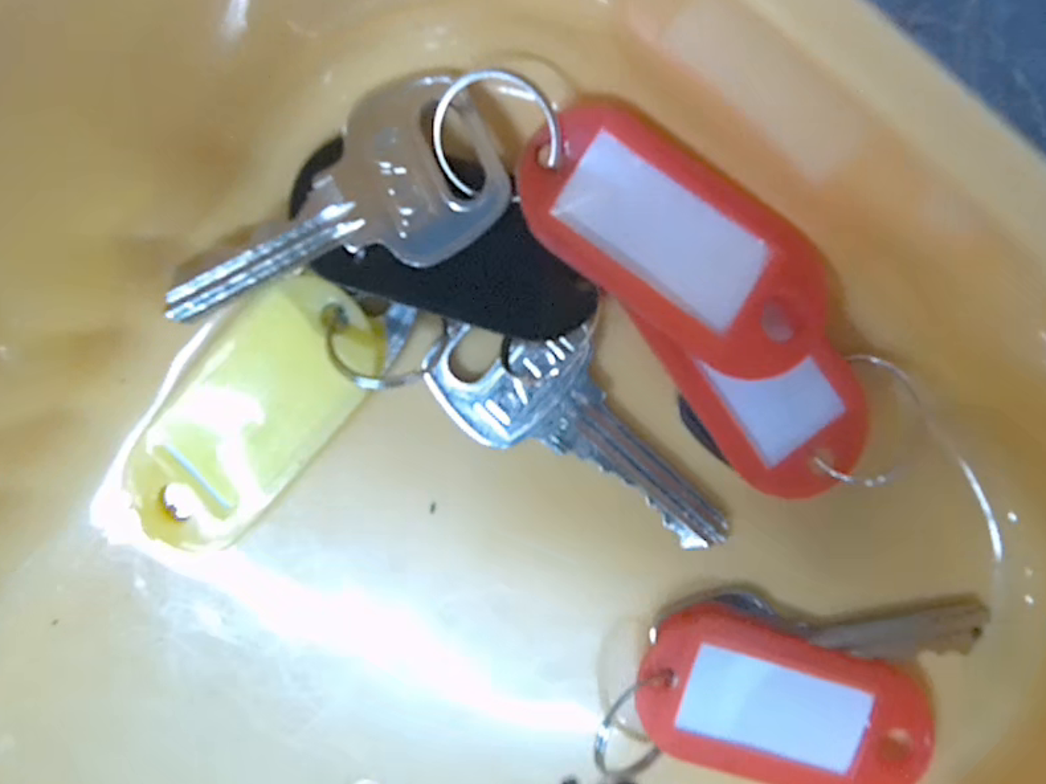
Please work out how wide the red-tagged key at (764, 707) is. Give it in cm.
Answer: I'd put it at 2.2 cm.
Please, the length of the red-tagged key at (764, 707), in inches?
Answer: Roughly 1.8 in.
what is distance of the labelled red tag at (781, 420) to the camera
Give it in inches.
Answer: It's about 5.1 in away.
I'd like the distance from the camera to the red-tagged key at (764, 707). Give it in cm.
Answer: 13.8 cm or so.
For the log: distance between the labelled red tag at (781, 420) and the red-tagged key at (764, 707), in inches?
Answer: My estimate is 1.7 in.
